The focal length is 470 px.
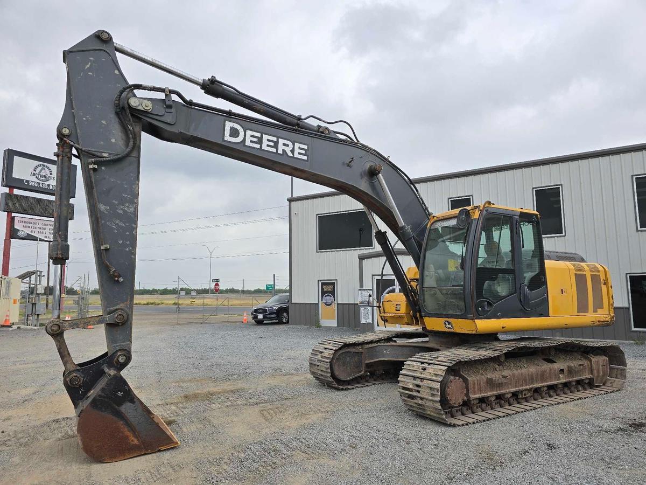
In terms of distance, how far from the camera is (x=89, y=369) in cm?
451

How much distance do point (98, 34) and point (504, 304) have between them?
6.10 metres

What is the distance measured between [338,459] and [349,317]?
613 inches

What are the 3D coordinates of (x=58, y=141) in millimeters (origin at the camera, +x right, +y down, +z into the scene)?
(-2707, -1033, 4832)

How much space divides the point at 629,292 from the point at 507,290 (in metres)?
10.2

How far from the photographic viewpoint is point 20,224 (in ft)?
75.3

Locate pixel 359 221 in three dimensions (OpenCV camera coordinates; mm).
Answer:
(1586, -904, 20609)

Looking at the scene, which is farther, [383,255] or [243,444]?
[383,255]

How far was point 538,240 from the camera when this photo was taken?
720 centimetres

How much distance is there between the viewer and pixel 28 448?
5.04 meters

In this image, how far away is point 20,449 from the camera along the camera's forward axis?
503 cm

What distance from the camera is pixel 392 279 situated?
17641mm

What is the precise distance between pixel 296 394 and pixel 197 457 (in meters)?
2.98

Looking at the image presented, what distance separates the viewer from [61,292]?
4938 mm

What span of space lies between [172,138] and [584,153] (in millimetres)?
14120

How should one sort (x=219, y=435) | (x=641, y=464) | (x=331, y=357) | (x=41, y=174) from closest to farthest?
(x=641, y=464)
(x=219, y=435)
(x=331, y=357)
(x=41, y=174)

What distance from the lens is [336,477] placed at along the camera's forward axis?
166 inches

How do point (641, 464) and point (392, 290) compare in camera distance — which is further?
point (392, 290)

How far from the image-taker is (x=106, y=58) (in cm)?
513

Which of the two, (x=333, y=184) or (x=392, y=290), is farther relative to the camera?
(x=392, y=290)

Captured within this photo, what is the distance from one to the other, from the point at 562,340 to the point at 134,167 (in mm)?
6927

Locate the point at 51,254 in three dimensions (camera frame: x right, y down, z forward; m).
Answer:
(-2.66, 0.12, 4.63)

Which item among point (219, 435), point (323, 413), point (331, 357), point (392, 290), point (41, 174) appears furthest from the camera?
point (41, 174)
